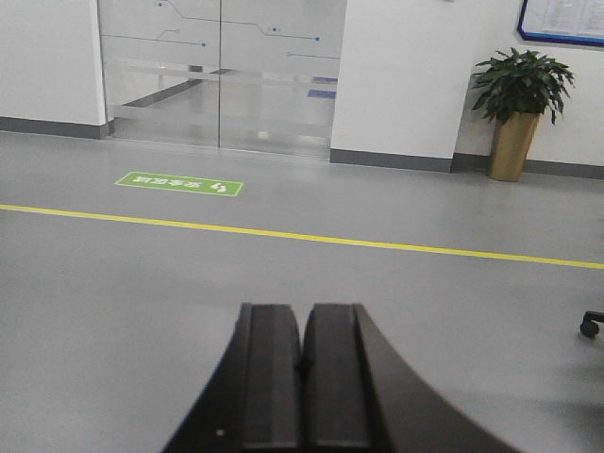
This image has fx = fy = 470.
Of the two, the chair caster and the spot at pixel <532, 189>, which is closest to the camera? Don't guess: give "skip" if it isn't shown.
the chair caster

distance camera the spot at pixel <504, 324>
5.7 feet

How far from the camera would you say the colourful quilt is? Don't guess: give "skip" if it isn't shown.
skip

